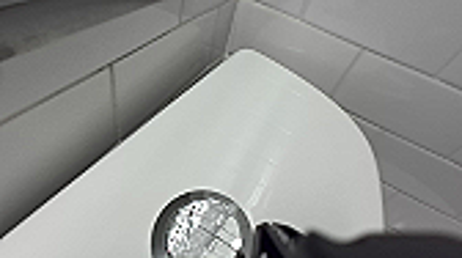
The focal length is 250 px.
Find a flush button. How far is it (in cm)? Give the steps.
Position in the image: (202, 226)
Edge pixels: (155, 223), (248, 223)
Size in the image = 248 - 155 = 93 px
True size ≈ 6.0 cm
Depth = focal length · true size / size in the image = 250 · 6.0 / 93 = 16.1 cm
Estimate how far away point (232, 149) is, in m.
0.21
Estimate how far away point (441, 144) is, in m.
0.30
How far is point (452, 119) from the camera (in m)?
0.28
